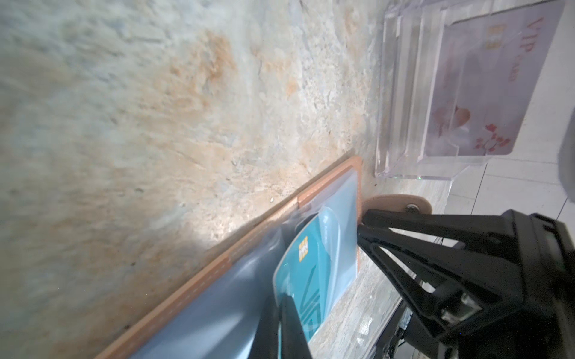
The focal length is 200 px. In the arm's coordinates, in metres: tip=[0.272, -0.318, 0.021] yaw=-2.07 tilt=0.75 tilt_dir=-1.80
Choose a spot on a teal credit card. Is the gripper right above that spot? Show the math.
Teal credit card: pixel (308, 273)
Going straight down, the gripper lands at: (270, 294)
Error right in the picture ≈ 0.026 m
Error up in the picture ≈ 0.000 m
Picture right, in the arm's axes = (cos(yaw), sin(yaw)) = (cos(-2.07), sin(-2.07)) = (-0.479, -0.878)
Picture up, in the arm's axes = (-sin(yaw), cos(yaw)) = (0.878, -0.479)
Move = error right * picture right + error up * picture up = 0.026 * (-0.479, -0.878) + 0.000 * (0.878, -0.479) = (-0.012, -0.023) m
New position = tip + move = (0.272, -0.318) + (-0.012, -0.023) = (0.260, -0.341) m
Distance to move = sqrt((-0.012)^2 + (-0.023)^2) = 0.026 m
Lined up (within 0.02 m)? 0.026 >= 0.02, so no
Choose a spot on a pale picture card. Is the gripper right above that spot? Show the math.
Pale picture card: pixel (498, 78)
Going straight down, the gripper lands at: (270, 294)
Error right in the picture ≈ 0.157 m
Error up in the picture ≈ 0.104 m
Picture right, in the arm's axes = (cos(yaw), sin(yaw)) = (cos(-2.07), sin(-2.07)) = (-0.479, -0.878)
Picture up, in the arm's axes = (-sin(yaw), cos(yaw)) = (0.878, -0.479)
Move = error right * picture right + error up * picture up = 0.157 * (-0.479, -0.878) + 0.104 * (0.878, -0.479) = (0.016, -0.188) m
New position = tip + move = (0.272, -0.318) + (0.016, -0.188) = (0.288, -0.506) m
Distance to move = sqrt(0.016^2 + (-0.188)^2) = 0.189 m
Lined up (within 0.02 m)? 0.189 >= 0.02, so no
